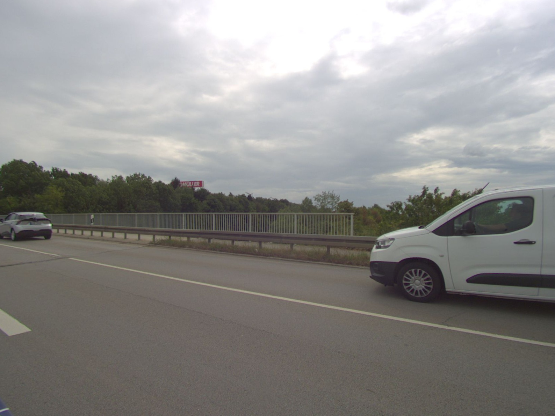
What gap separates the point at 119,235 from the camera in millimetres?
19394

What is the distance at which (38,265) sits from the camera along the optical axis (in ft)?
30.6

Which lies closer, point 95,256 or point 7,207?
point 95,256

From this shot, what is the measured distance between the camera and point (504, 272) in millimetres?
5127

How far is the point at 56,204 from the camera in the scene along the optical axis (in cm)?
5791

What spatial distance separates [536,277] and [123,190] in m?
76.6

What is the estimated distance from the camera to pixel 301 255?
10.6 meters

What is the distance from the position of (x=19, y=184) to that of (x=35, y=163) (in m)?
6.55

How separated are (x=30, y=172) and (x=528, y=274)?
8367cm

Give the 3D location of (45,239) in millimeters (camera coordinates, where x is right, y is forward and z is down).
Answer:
(-12340, 17681, 1638)

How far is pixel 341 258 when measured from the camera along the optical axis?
392 inches

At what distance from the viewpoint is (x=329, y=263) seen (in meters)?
9.54

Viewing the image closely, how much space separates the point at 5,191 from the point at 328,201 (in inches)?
2481

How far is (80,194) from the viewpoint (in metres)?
61.3

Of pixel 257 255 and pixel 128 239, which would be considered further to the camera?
pixel 128 239

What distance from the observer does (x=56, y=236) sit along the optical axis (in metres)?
17.8

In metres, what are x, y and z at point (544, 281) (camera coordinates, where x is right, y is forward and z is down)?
(3.53, 4.93, 0.94)

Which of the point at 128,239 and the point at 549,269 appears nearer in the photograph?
the point at 549,269

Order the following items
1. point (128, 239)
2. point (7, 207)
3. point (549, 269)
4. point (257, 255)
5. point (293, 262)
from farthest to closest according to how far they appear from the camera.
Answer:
point (7, 207) → point (128, 239) → point (257, 255) → point (293, 262) → point (549, 269)

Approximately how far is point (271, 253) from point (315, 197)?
115ft

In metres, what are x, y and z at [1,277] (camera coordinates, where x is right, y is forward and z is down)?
(-6.31, 7.51, 1.56)

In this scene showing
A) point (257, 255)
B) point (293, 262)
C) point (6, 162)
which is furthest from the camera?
point (6, 162)

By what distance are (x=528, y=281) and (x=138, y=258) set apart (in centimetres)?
972
